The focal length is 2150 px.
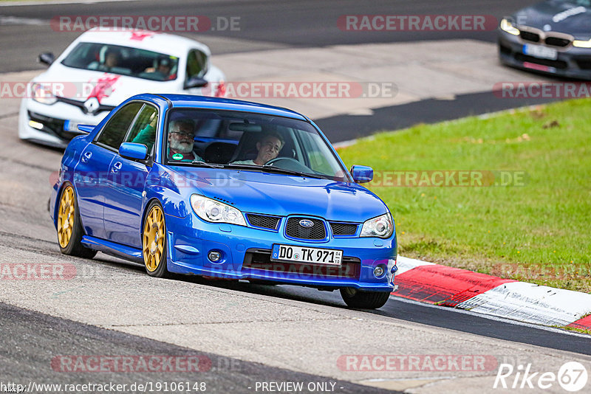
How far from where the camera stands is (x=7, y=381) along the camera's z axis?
1102cm

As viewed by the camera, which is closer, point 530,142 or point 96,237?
point 96,237

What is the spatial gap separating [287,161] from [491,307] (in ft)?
7.79

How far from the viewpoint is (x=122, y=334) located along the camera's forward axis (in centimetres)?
1288

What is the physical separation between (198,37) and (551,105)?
46.3 feet

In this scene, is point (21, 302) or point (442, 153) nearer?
point (21, 302)

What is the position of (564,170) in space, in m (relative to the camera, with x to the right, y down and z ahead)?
(3.88, -0.39, 30.97)

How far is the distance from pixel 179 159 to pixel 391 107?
2439 cm

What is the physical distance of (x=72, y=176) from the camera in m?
19.6

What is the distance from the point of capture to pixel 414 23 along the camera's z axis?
6175cm

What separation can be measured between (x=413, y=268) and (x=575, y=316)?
9.58 feet

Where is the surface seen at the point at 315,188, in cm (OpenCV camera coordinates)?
(16, -7, 1702)

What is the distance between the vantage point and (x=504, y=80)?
4741 cm

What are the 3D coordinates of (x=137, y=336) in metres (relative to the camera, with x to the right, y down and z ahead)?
(-0.94, 0.83, 12.84)

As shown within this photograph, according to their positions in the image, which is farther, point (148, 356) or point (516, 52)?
point (516, 52)

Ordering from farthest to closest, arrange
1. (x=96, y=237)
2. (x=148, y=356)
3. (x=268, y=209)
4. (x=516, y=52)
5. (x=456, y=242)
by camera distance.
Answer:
(x=516, y=52)
(x=456, y=242)
(x=96, y=237)
(x=268, y=209)
(x=148, y=356)

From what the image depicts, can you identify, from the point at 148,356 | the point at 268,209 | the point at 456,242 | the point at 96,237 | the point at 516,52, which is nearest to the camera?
the point at 148,356

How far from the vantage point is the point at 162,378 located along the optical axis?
11336mm

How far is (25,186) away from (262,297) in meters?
11.8

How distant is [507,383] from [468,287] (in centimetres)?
802

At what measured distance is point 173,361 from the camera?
11.9 meters

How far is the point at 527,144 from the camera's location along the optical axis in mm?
35000

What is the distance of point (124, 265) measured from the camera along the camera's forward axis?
64.1 feet
